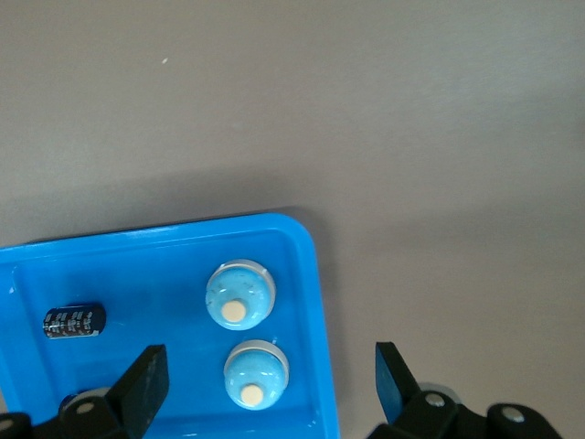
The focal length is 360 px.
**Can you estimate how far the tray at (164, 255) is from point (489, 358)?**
33.5 cm.

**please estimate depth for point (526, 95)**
29.3 cm.

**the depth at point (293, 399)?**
36.9 cm.

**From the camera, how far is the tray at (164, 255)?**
34.1 cm.

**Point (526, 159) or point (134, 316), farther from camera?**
Point (134, 316).

